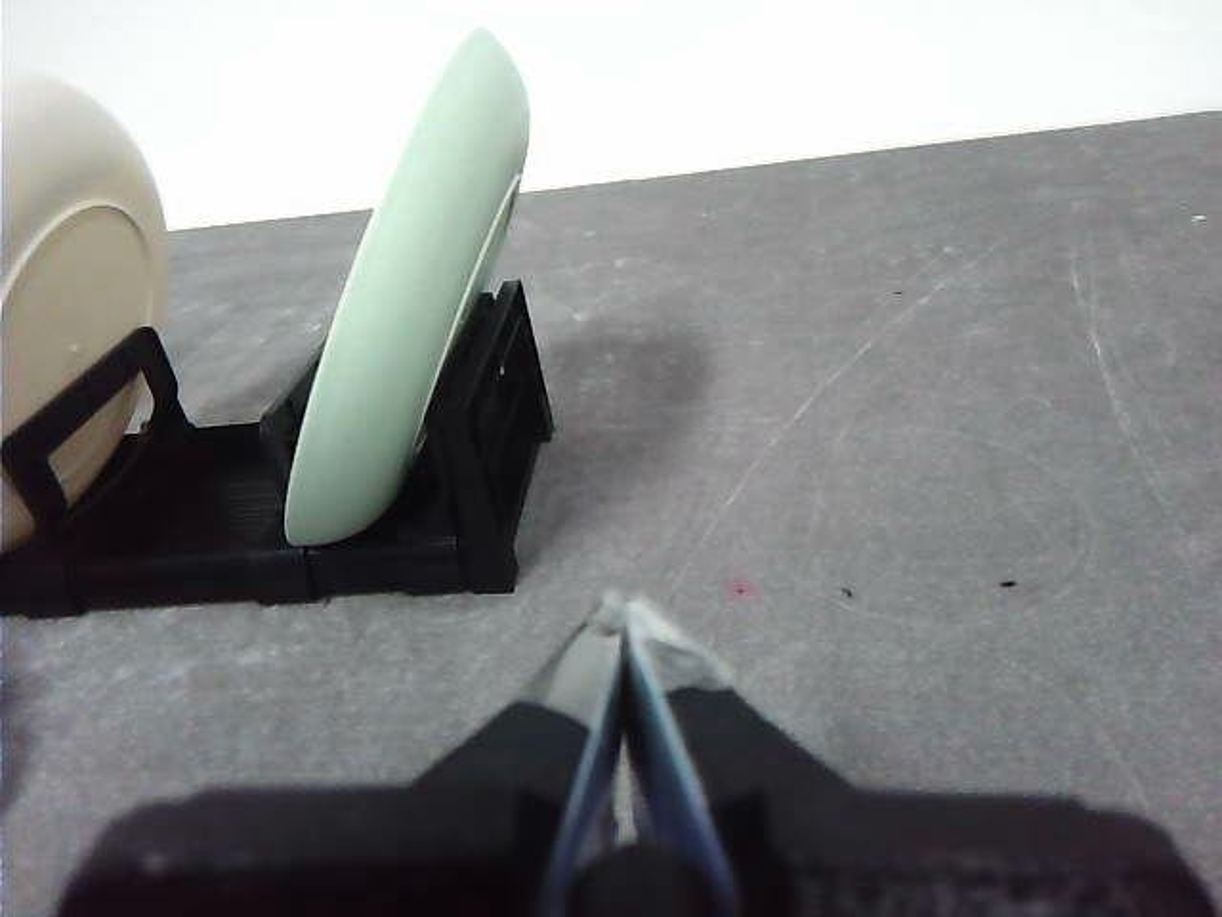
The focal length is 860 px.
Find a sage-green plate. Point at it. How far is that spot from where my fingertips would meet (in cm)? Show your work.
Where the fingertips would meet: at (625, 622), depth ≈ 13.4 cm
Sage-green plate: at (434, 234), depth ≈ 23.9 cm
Ahead = object depth - fingertip depth = 23.9 - 13.4 = 10.5 cm
Right of the fingertips ≈ -5.3 cm
Down from the fingertips ≈ -8.8 cm
Total distance = √(ahead² + right² + down²) = √(10.5² + (-5.3)² + (-8.8)²) = 14.7 cm
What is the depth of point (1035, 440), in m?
0.355
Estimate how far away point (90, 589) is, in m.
0.343
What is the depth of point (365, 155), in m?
0.752
